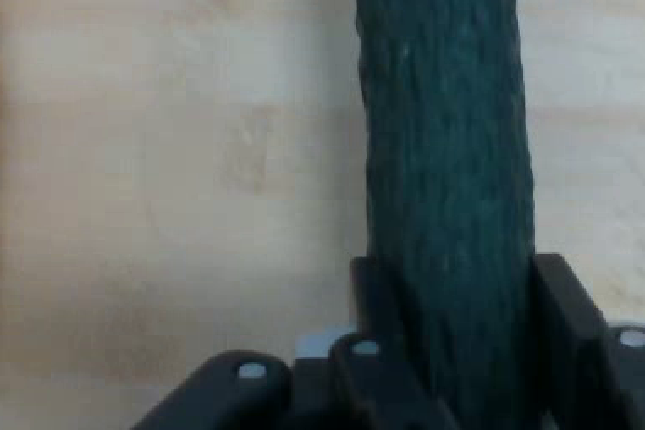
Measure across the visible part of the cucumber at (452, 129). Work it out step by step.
True size ≈ 3.0 cm
Opposite edges: (369, 136), (525, 123)
Apparent size = √((525 - 369)² + (136 - 123)²) = 157 px
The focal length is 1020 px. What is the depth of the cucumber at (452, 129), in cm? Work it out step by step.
Distance from the camera = focal length · true size / apparent size = 1020 · 3.0 / 157 = 19.5 cm
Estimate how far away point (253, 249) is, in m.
0.25
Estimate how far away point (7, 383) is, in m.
0.25
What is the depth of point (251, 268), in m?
0.25
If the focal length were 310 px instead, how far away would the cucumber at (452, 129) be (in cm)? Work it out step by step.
Distance from the camera = focal length · true size / apparent size = 310 · 3.0 / 157 = 5.9 cm
